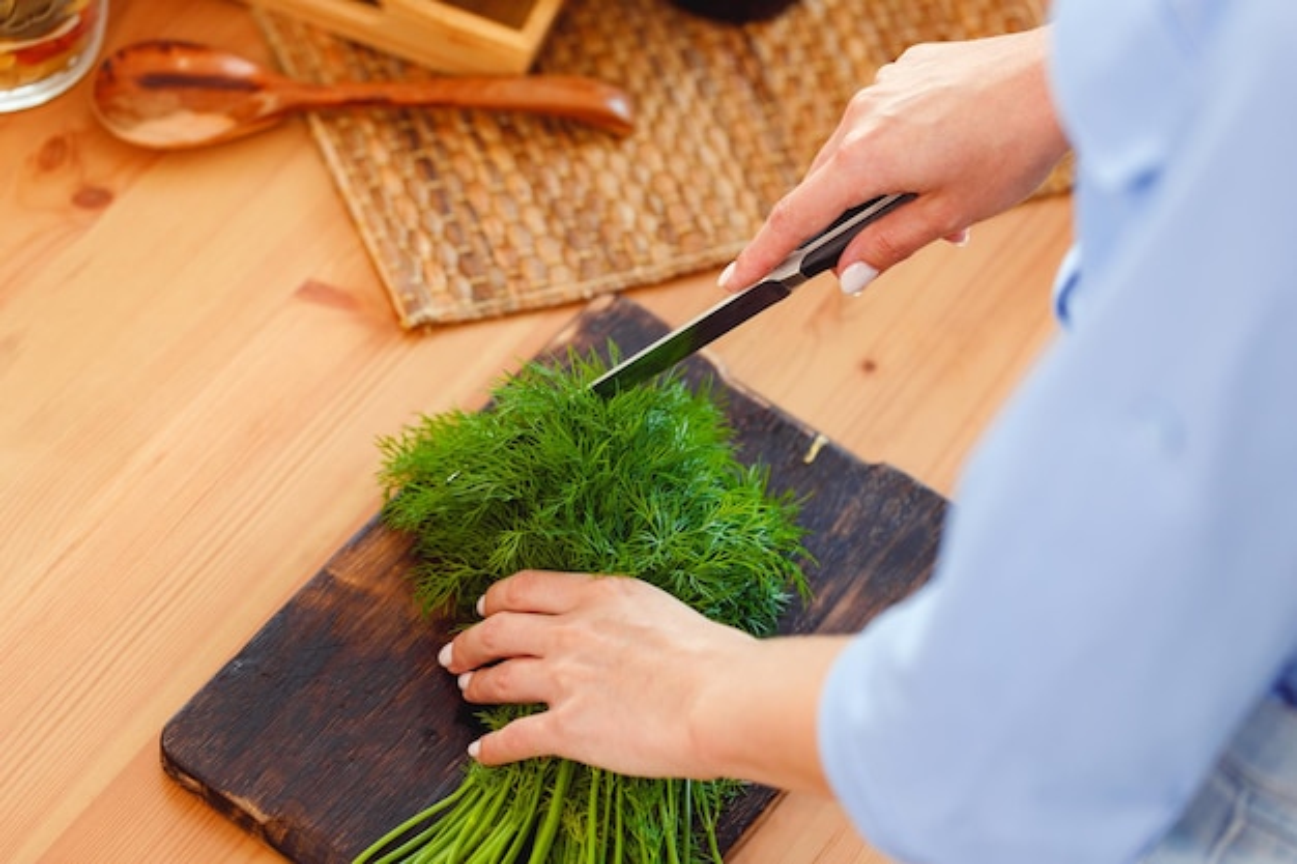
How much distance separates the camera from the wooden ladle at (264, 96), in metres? Somewhere near 1.517 metres.
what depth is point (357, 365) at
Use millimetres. Point (357, 365) sits about 1452 millimetres away.
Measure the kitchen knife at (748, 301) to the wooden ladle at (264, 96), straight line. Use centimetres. Approximately 41.0 centimetres.
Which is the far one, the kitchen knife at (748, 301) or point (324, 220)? Point (324, 220), by depth.
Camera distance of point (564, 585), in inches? Depth: 50.0 inches.
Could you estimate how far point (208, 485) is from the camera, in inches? 55.0 inches.
